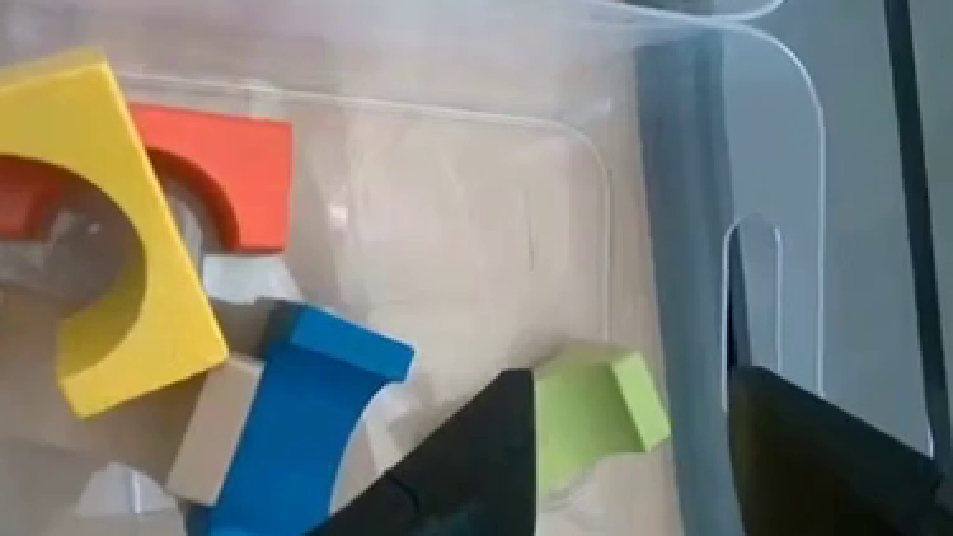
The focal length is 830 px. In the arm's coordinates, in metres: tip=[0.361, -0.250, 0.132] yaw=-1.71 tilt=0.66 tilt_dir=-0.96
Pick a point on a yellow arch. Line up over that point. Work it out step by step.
Yellow arch: at (161, 262)
Where the gripper would land: (384, 387)
Error right in the picture ≈ -0.051 m
Error up in the picture ≈ 0.025 m
Picture right, in the arm's axes = (cos(yaw), sin(yaw)) = (cos(-1.71), sin(-1.71)) = (-0.139, -0.990)
Picture up, in the arm's axes = (-sin(yaw), cos(yaw)) = (0.990, -0.139)
Move = error right × picture right + error up × picture up = -0.051 × (-0.139, -0.990) + 0.025 × (0.990, -0.139) = (0.032, 0.047) m
Target = tip + move = (0.361, -0.250) + (0.032, 0.047) = (0.393, -0.203) m
Distance to move = √(0.032² + 0.047²) = 0.057 m
Lined up already (within 0.02 m)? 0.057 ≥ 0.02, so no
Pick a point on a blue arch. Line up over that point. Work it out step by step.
Blue arch: at (283, 433)
Where the gripper would land: (384, 387)
Error right in the picture ≈ -0.022 m
Error up in the picture ≈ -0.010 m
Picture right, in the arm's axes = (cos(yaw), sin(yaw)) = (cos(-1.71), sin(-1.71)) = (-0.139, -0.990)
Picture up, in the arm's axes = (-sin(yaw), cos(yaw)) = (0.990, -0.139)
Move = error right × picture right + error up × picture up = -0.022 × (-0.139, -0.990) + (-0.010) × (0.990, -0.139) = (-0.007, 0.023) m
Target = tip + move = (0.361, -0.250) + (-0.007, 0.023) = (0.354, -0.227) m
Distance to move = √((-0.007)² + 0.023²) = 0.024 m
Lined up already (within 0.02 m)? 0.024 ≥ 0.02, so no
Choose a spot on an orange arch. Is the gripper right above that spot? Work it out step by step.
Orange arch: at (219, 166)
Where the gripper would land: (384, 387)
Error right in the picture ≈ -0.039 m
Error up in the picture ≈ 0.048 m
Picture right, in the arm's axes = (cos(yaw), sin(yaw)) = (cos(-1.71), sin(-1.71)) = (-0.139, -0.990)
Picture up, in the arm's axes = (-sin(yaw), cos(yaw)) = (0.990, -0.139)
Move = error right × picture right + error up × picture up = -0.039 × (-0.139, -0.990) + 0.048 × (0.990, -0.139) = (0.053, 0.032) m
Target = tip + move = (0.361, -0.250) + (0.053, 0.032) = (0.414, -0.218) m
Distance to move = √(0.053² + 0.032²) = 0.062 m
Lined up (within 0.02 m)? 0.062 ≥ 0.02, so no
